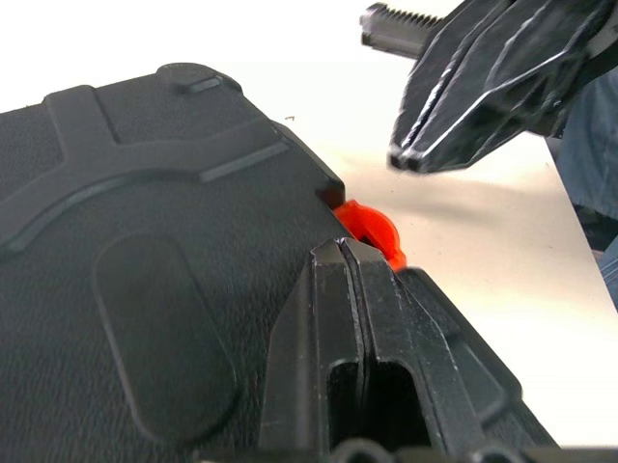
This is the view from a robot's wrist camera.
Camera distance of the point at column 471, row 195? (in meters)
0.186 meters
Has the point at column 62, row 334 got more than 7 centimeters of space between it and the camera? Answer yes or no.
yes
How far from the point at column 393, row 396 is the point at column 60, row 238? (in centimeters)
10.2 centimeters
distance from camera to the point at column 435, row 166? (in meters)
0.082 meters
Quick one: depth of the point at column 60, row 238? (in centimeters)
10.9 centimeters
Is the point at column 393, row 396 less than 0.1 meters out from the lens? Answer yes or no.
yes
